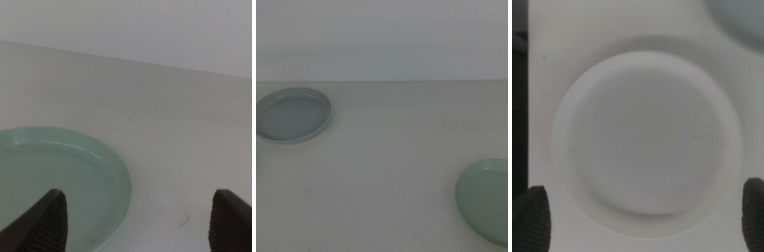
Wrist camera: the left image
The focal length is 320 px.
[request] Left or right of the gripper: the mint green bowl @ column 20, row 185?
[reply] left
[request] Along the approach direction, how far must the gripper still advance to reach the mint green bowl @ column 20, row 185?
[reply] 7.0 in
